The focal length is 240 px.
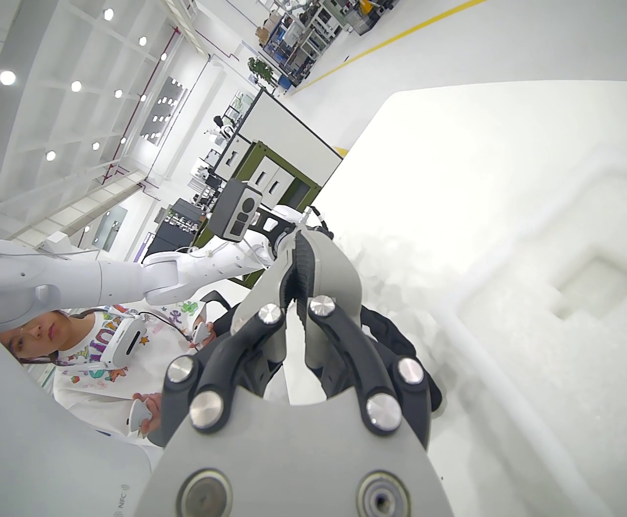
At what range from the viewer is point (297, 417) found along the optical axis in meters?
0.058

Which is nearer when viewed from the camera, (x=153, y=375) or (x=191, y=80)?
(x=153, y=375)

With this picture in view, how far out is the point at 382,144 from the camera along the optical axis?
504 mm

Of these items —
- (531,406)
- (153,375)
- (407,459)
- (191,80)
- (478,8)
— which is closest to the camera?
(407,459)

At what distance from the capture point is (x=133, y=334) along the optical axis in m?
0.697

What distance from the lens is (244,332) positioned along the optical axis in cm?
7.9

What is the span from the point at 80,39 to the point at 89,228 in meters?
3.765

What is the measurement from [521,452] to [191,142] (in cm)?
654.5

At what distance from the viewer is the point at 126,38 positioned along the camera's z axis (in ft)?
13.134

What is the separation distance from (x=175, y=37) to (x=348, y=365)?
7237mm

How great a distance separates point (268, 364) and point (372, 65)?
3025mm

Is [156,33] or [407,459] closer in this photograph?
[407,459]

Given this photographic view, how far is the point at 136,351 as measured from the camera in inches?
27.70

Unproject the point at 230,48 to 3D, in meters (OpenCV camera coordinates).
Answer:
(-1.713, -4.413, 4.991)

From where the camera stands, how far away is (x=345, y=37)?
3.735 metres

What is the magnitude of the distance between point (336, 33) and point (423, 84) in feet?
12.259

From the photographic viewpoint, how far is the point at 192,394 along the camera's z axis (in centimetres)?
6.4

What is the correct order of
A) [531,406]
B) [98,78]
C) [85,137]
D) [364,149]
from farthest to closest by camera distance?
[85,137] > [98,78] > [364,149] > [531,406]

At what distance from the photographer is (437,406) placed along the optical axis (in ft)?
0.720

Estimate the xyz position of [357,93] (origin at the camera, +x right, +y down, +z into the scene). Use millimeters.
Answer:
(506, -1538, 2298)

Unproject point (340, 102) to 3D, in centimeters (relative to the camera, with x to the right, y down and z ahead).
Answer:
(37.2, -162.1, 258.1)

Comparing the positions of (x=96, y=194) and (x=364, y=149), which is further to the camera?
(x=96, y=194)

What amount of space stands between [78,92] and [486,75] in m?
5.959
